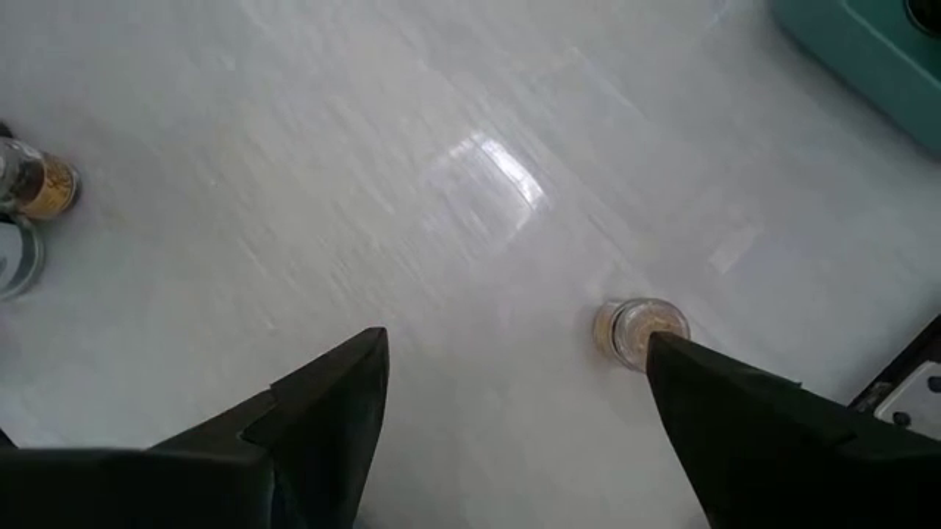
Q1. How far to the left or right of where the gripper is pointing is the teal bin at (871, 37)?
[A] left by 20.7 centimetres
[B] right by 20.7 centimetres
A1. B

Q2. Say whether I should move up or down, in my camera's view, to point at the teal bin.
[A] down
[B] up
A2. B

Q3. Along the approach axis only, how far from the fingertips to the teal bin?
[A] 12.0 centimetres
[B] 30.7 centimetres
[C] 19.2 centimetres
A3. C

